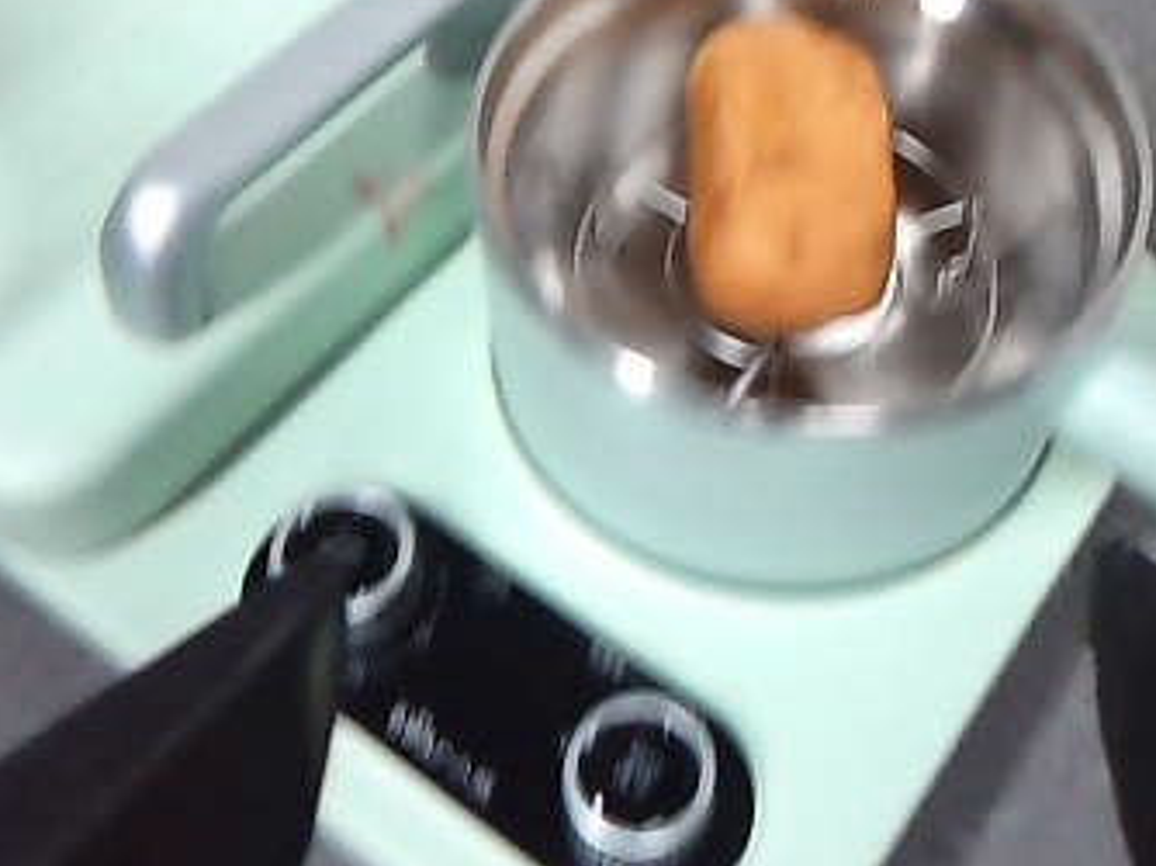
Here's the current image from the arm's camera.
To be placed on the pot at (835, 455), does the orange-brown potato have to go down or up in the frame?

down

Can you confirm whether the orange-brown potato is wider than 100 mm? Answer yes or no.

no

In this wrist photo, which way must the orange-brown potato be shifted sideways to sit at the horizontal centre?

left

